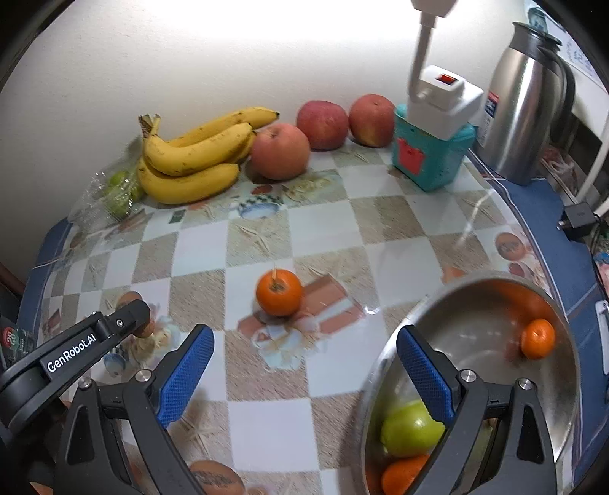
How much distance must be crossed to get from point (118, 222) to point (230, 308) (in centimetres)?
27.8

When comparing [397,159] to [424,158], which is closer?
[424,158]

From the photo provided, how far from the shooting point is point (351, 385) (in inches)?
5.95

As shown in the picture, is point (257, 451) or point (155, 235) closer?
point (257, 451)

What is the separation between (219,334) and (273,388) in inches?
2.57

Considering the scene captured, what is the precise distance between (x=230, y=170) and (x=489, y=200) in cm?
33.1

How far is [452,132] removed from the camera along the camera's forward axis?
0.512 ft

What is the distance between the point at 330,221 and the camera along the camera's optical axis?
0.746 feet

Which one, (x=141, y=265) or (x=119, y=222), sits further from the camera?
(x=119, y=222)

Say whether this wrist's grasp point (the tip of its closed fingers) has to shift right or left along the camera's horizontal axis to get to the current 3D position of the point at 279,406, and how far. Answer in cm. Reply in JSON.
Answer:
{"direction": "left", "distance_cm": 1.8}

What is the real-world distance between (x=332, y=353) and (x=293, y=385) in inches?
1.49

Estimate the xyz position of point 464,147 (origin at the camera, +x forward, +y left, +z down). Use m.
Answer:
(0.189, -0.178, -0.126)

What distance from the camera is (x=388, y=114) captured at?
0.249 metres

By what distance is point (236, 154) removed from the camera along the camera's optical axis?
0.271 m

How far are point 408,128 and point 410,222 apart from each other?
10.2 cm

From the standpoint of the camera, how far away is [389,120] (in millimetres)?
253

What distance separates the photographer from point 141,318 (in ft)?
0.438

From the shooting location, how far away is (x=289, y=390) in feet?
0.507

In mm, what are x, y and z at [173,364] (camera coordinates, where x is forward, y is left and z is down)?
(75, 51, 40)

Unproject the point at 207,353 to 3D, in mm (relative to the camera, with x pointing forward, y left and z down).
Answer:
(104, 48, 46)

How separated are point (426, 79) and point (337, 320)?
0.699ft

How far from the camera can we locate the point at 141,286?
21.8 centimetres

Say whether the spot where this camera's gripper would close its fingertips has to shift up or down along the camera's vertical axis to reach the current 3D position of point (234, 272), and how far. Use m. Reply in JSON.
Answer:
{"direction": "up", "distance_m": 0.027}

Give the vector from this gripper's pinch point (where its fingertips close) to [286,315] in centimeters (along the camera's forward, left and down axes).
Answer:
(4.6, 1.4, 0.4)

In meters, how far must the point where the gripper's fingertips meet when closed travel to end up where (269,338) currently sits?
0.061

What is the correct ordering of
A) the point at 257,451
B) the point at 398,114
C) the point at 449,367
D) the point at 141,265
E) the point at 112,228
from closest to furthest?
the point at 449,367 → the point at 257,451 → the point at 398,114 → the point at 141,265 → the point at 112,228

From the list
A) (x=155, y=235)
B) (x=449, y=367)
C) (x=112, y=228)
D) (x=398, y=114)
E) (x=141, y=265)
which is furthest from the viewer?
(x=112, y=228)
